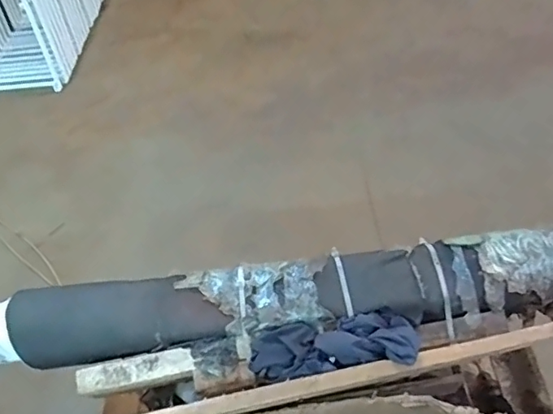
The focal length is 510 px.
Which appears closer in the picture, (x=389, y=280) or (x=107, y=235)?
(x=389, y=280)

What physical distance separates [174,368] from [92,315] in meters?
0.14

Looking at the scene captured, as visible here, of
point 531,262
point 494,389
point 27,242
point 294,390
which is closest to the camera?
point 294,390

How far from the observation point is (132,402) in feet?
2.89

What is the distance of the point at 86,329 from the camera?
747 millimetres

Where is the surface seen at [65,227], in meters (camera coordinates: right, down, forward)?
(-0.844, 0.083, 2.110)

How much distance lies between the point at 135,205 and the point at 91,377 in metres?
1.27

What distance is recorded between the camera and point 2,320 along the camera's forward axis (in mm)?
795

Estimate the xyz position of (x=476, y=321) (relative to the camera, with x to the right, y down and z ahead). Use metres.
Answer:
(0.284, 0.163, 0.713)

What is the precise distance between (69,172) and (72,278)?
0.64 metres

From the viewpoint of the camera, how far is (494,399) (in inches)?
31.26

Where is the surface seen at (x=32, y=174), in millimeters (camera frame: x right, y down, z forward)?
(-1094, -144, 2372)

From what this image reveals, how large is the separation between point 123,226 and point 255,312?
53.24 inches

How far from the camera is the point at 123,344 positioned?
750mm

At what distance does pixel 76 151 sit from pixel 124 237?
80.5 cm

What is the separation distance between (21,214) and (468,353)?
6.738 feet

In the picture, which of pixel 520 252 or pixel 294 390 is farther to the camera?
pixel 520 252

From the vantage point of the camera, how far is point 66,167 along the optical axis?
2.41 meters

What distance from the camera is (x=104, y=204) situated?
219.8cm

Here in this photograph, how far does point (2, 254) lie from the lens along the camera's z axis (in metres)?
2.09

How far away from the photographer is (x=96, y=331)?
0.75 meters

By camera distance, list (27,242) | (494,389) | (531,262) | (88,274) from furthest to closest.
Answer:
1. (27,242)
2. (88,274)
3. (494,389)
4. (531,262)

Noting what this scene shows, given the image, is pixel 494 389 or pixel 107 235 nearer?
pixel 494 389
